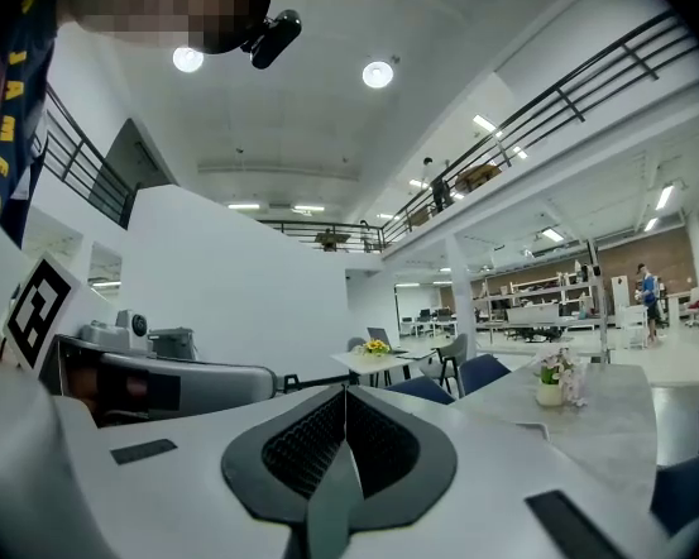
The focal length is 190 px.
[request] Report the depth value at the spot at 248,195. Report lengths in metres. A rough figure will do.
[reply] 5.82 metres
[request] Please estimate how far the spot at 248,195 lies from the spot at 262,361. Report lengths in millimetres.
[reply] 5747 millimetres
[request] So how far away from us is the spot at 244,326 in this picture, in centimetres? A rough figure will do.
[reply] 237 centimetres
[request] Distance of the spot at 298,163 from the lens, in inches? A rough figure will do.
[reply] 199 inches
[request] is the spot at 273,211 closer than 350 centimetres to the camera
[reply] Nope
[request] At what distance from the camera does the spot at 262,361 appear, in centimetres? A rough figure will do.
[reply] 239 centimetres
